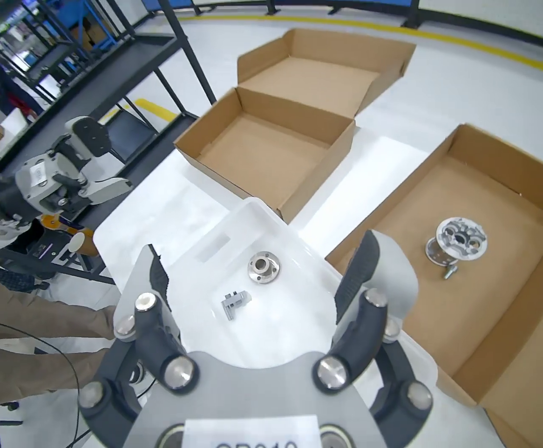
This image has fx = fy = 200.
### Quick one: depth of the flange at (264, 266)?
34.6 cm

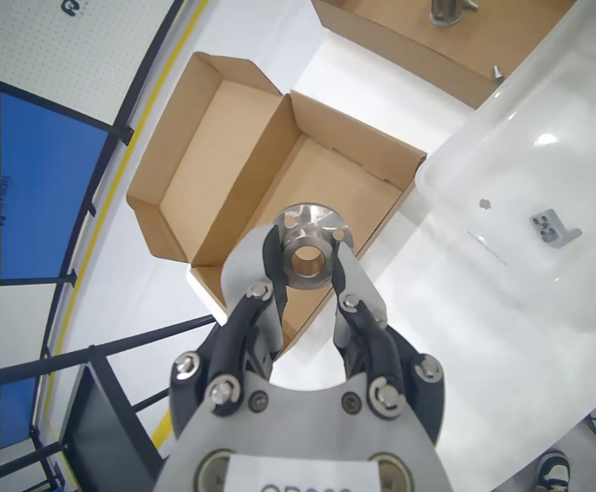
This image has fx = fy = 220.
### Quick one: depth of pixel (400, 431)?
5.4 cm

